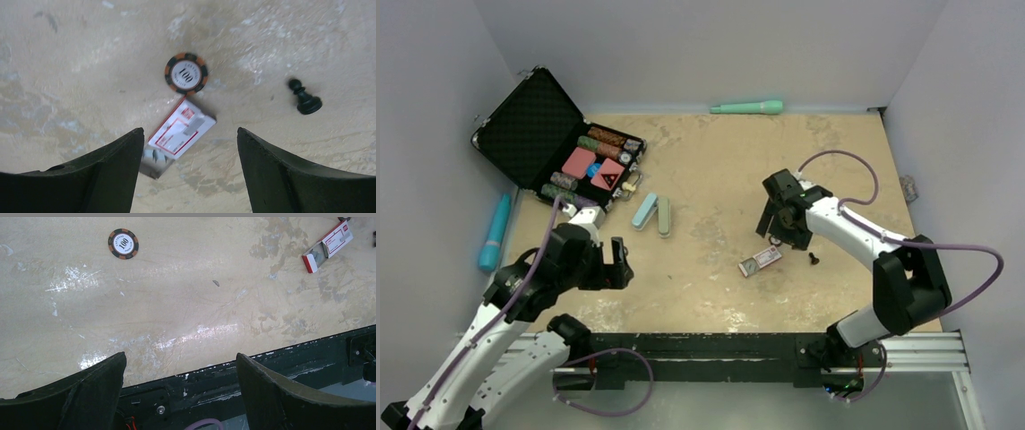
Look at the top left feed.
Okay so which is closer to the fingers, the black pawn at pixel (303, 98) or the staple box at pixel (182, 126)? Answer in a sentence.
That's the staple box.
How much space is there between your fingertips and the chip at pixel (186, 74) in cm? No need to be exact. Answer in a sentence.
Distance is 6cm.
